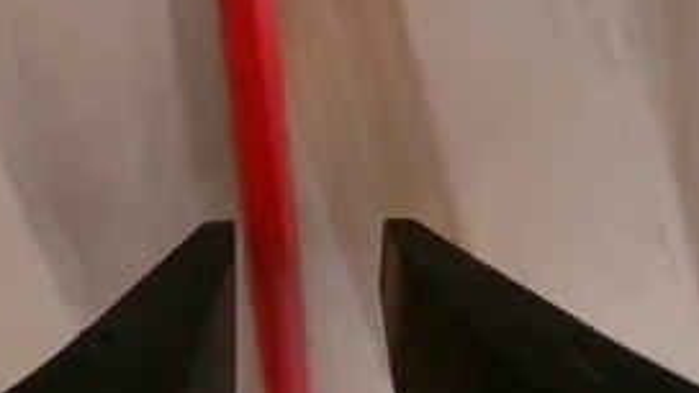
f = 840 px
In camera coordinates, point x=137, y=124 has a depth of 4.5 in.
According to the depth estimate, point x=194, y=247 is 3.7 in from the camera.
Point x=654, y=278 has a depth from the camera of 4.7 in.
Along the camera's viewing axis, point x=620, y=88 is 4.3 in out.
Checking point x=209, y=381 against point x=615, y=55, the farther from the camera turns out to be point x=615, y=55.
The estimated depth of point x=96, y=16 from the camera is 4.3 in.
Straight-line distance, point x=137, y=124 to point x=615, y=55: 2.5 in.
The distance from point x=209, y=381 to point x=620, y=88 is 2.6 in.
